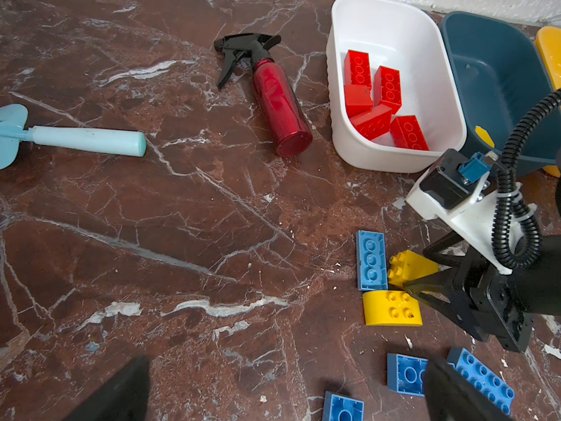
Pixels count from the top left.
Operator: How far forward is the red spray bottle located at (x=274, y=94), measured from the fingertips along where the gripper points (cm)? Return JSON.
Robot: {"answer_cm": 30.1}
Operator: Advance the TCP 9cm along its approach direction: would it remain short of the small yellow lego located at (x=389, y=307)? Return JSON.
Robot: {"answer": true}
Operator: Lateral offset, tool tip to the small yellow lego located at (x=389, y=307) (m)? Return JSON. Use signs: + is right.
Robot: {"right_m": 0.114}
